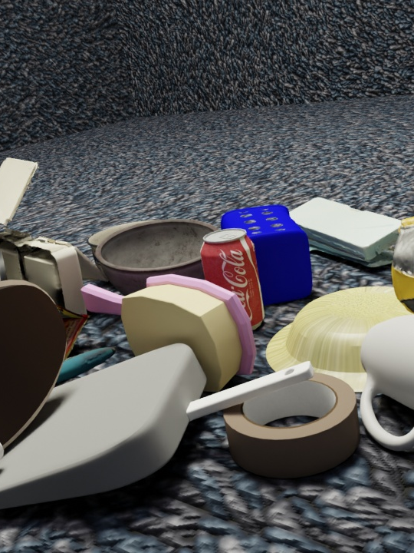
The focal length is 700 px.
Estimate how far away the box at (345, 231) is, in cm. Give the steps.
Edge pixels: (289, 212), (395, 243)
Physical size across the line of sight ≈ 13.9 cm
Size in pixels = √((395 − 289)² + (243 − 212)²) = 110 px
Depth = focal length × physical size ÷ size in pixels = 700 × 13.9 ÷ 110 = 88.5 cm
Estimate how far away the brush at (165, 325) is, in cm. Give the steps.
Edge pixels: (82, 286), (252, 370)
Physical size across the line of sight ≈ 17.3 cm
Size in pixels = √((252 − 82)² + (370 − 286)²) = 190 px
Depth = focal length × physical size ÷ size in pixels = 700 × 17.3 ÷ 190 = 63.7 cm
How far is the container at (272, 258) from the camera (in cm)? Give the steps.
Edge pixels: (249, 207), (300, 299)
Physical size across the line of sight ≈ 12.0 cm
Size in pixels = √((300 − 249)² + (299 − 207)²) = 105 px
Depth = focal length × physical size ÷ size in pixels = 700 × 12.0 ÷ 105 = 80.0 cm
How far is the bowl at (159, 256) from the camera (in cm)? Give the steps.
Edge pixels: (91, 253), (216, 228)
Physical size across the line of sight ≈ 14.7 cm
Size in pixels = √((216 − 91)² + (253 − 228)²) = 127 px
Depth = focal length × physical size ÷ size in pixels = 700 × 14.7 ÷ 127 = 81.0 cm
